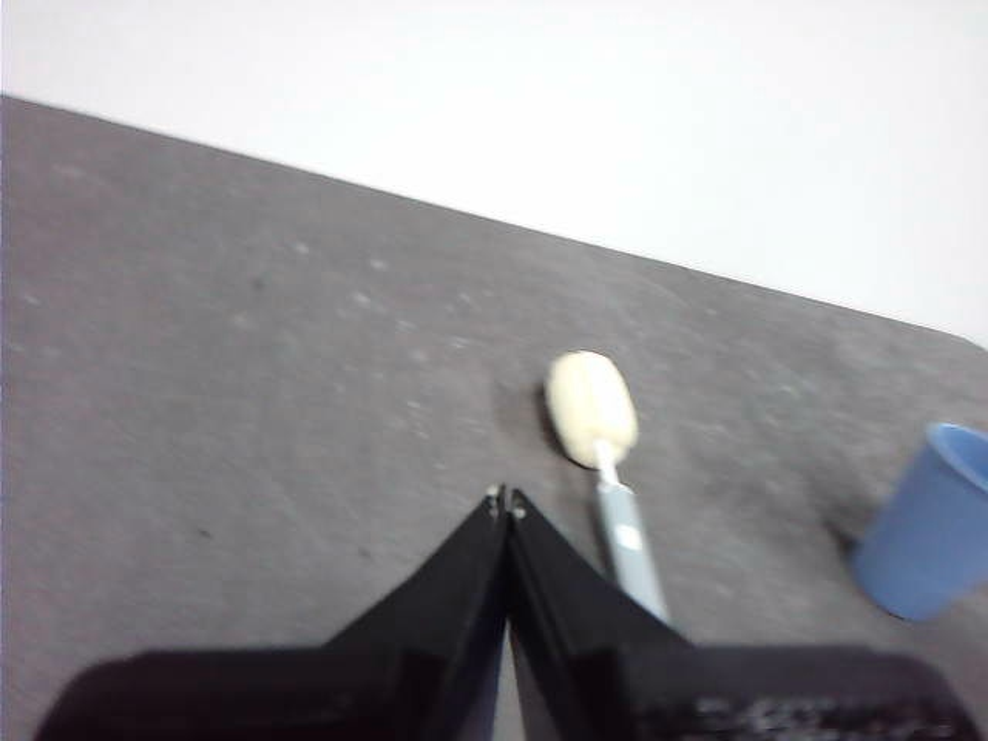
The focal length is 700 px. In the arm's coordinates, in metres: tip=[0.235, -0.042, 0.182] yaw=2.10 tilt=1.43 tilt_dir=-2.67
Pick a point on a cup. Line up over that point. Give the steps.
Cup: at (930, 527)
Spot straight below the gripper: below the picture
Error right in the picture ~ 0.299 m
Error up in the picture ~ 0.212 m
Picture right, in the arm's axes = (cos(yaw), sin(yaw)) = (cos(2.10), sin(2.10)) = (-0.505, 0.863)
Picture up, in the arm's axes = (-sin(yaw), cos(yaw)) = (-0.863, -0.505)
Move = error right * picture right + error up * picture up = 0.299 * (-0.505, 0.863) + 0.212 * (-0.863, -0.505) = (-0.334, 0.151) m
New position = tip + move = (0.235, -0.042) + (-0.334, 0.151) = (-0.099, 0.109) m
Length of the move = sqrt((-0.334)**2 + 0.151**2) = 0.367 m
Lined up already (within 0.02 m)? 0.367 >= 0.02, so no
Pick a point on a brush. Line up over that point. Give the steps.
Brush: at (601, 448)
Spot straight below the gripper: below the picture
Error right in the picture ~ 0.113 m
Error up in the picture ~ 0.257 m
Picture right, in the arm's axes = (cos(yaw), sin(yaw)) = (cos(2.10), sin(2.10)) = (-0.505, 0.863)
Picture up, in the arm's axes = (-sin(yaw), cos(yaw)) = (-0.863, -0.505)
Move = error right * picture right + error up * picture up = 0.113 * (-0.505, 0.863) + 0.257 * (-0.863, -0.505) = (-0.279, -0.032) m
New position = tip + move = (0.235, -0.042) + (-0.279, -0.032) = (-0.044, -0.074) m
Length of the move = sqrt((-0.279)**2 + (-0.032)**2) = 0.281 m
Lined up already (within 0.02 m)? 0.281 >= 0.02, so no
